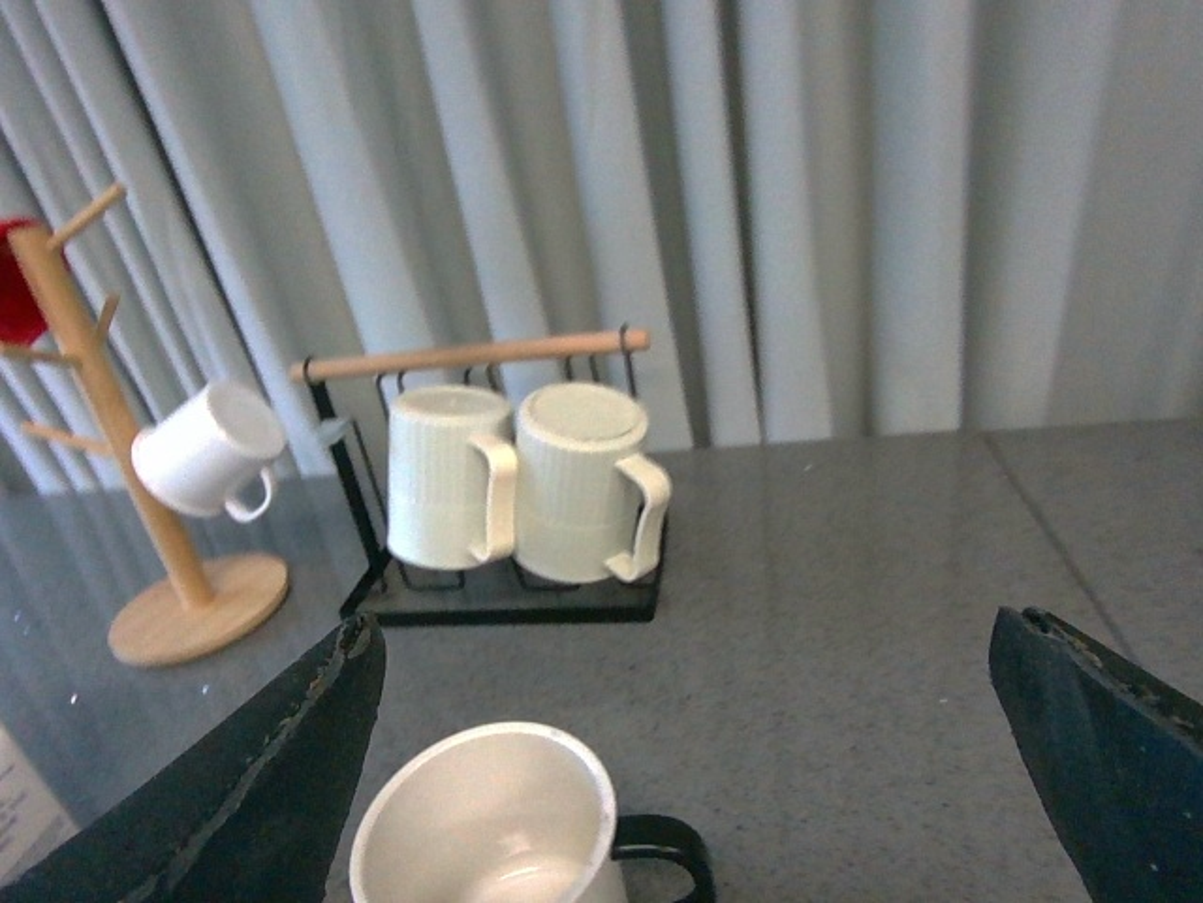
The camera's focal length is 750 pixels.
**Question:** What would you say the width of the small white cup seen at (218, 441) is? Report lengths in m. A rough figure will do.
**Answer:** approximately 0.09 meters

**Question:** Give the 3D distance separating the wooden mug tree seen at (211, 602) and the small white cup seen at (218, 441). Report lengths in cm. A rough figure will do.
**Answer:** approximately 16 centimeters

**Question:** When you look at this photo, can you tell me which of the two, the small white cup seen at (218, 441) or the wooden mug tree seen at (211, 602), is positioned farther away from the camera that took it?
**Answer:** the wooden mug tree

